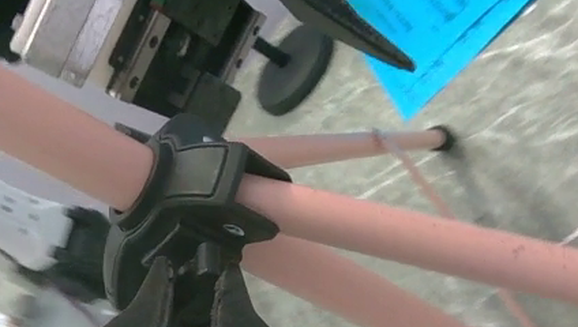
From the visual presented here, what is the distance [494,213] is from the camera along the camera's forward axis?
15.69 inches

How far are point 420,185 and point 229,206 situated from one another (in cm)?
31.0

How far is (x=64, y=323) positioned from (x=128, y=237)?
32.48 inches

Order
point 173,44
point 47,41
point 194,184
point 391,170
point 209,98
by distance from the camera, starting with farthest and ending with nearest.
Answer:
point 391,170
point 209,98
point 173,44
point 47,41
point 194,184

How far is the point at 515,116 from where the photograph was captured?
1.395 feet

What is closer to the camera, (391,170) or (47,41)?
(47,41)

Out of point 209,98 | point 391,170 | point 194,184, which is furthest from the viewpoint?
point 391,170

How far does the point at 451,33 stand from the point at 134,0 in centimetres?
33.3

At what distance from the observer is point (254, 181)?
15.3cm

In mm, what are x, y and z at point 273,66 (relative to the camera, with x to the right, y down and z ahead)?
(-21, -112, 697)

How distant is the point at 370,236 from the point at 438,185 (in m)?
0.304

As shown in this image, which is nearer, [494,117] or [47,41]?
[47,41]

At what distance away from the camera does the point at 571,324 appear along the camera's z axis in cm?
32.8

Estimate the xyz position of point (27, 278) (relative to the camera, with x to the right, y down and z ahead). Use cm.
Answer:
(-48.9, 21.5, 104.9)

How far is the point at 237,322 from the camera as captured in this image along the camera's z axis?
0.099 m

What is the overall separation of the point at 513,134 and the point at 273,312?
24.4cm

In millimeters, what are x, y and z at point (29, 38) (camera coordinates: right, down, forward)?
(-92, -44, 202)

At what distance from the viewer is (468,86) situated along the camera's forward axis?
474 millimetres

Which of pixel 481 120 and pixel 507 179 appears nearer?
pixel 507 179

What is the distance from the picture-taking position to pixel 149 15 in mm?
260

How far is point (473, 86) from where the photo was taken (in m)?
0.469

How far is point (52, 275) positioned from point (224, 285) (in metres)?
0.530

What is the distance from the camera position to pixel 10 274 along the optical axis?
3.432ft
